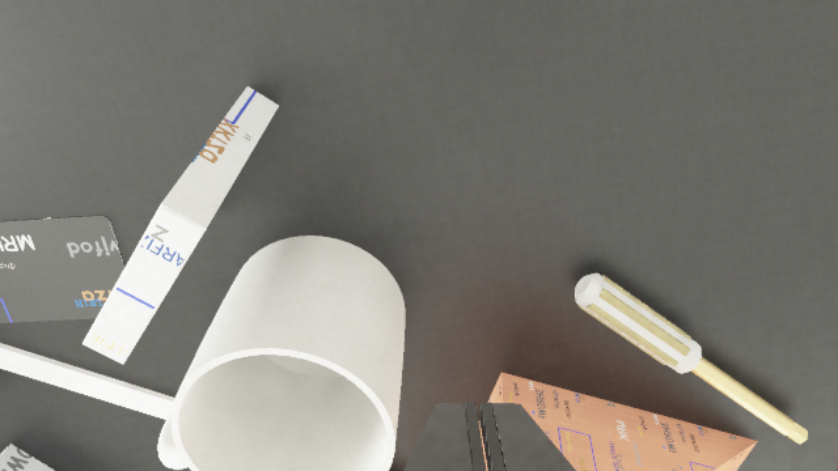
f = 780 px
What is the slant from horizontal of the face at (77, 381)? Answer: 0 degrees
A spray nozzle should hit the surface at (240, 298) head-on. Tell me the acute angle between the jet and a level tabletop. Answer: 1 degree
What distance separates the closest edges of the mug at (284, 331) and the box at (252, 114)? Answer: 2.4 cm
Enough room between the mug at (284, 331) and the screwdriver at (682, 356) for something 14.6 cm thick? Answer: no
